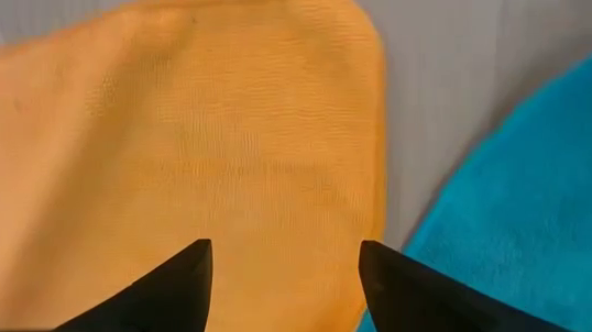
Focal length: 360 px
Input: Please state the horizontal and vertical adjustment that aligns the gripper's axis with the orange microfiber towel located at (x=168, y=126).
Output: Left: 2.2 inches, up: 1.1 inches.
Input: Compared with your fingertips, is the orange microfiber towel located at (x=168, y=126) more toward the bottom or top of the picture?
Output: Top.
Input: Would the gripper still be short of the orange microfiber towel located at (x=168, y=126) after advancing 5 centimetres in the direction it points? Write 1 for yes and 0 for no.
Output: 1
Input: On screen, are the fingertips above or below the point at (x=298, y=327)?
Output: Above.
